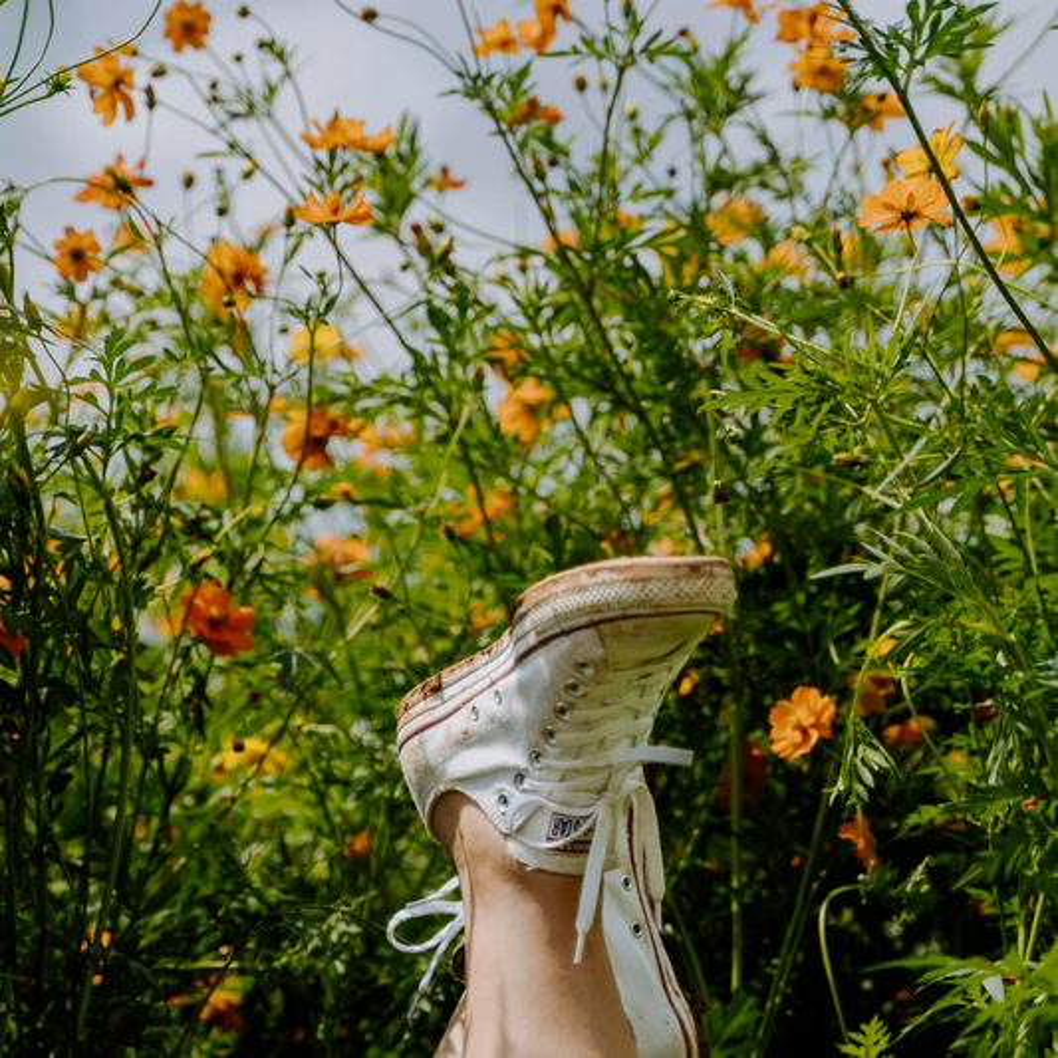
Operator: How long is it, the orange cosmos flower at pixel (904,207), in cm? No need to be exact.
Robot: 6
